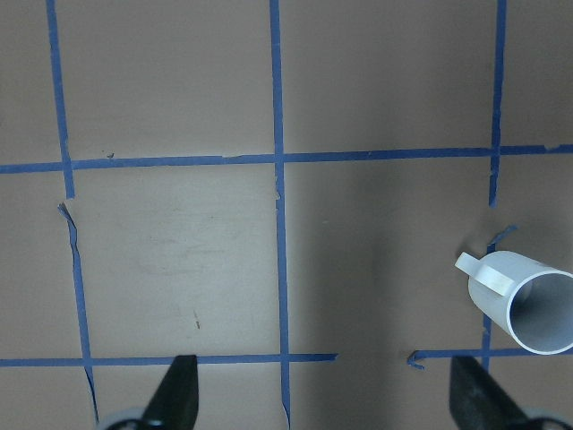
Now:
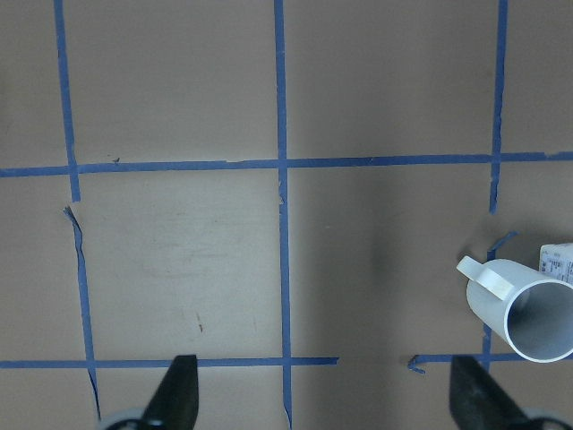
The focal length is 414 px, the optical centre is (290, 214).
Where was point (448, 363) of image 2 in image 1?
[448, 359]
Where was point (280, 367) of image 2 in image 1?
[278, 364]
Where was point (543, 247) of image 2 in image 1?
[543, 239]
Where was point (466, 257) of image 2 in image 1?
[464, 254]
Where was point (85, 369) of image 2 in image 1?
[82, 367]
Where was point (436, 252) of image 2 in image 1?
[435, 247]
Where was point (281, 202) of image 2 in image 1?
[278, 198]
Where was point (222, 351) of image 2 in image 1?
[220, 348]
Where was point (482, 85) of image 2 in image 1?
[481, 77]
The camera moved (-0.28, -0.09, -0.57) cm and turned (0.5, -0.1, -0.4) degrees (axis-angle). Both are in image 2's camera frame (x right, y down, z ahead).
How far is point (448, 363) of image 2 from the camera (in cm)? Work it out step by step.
Match in image 1: (448, 359)
Lens distortion: small
Corrected for the turn = (448, 359) rotated by (-0.5, 0.1, 0.4) degrees = (448, 364)
Disparity in y = 364 − 363 = 1 px, too small to triangulate
Depth by eye ≈ 50.1 cm
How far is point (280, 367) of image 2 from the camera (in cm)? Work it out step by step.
Match in image 1: (278, 364)
Lens distortion: small
Corrected for the turn = (278, 364) rotated by (-0.5, 0.1, 0.4) degrees = (278, 368)
Disparity in x = 278 − 280 = -2 px, too small to triangulate
Depth by eye ≈ 50.4 cm
